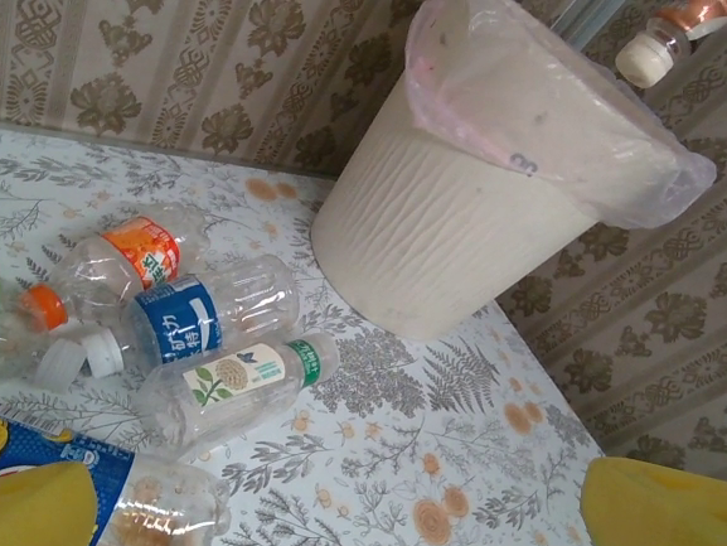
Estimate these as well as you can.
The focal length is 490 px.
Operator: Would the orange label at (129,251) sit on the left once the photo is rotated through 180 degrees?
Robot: no
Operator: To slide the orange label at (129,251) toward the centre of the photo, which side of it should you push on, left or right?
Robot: left
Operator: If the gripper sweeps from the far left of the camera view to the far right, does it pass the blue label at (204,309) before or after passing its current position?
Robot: before
